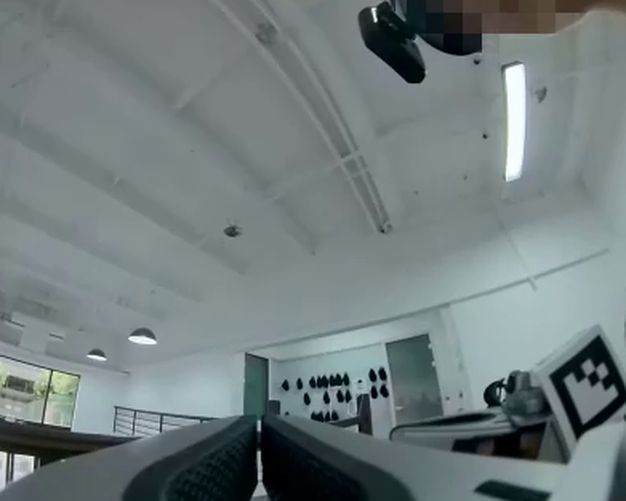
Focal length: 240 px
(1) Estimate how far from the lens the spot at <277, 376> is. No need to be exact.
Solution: approx. 519 centimetres
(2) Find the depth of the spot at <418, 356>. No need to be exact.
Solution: approx. 441 centimetres
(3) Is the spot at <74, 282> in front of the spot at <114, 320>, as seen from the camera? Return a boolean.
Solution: true
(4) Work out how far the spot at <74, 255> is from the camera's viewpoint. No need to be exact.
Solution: approx. 301 centimetres
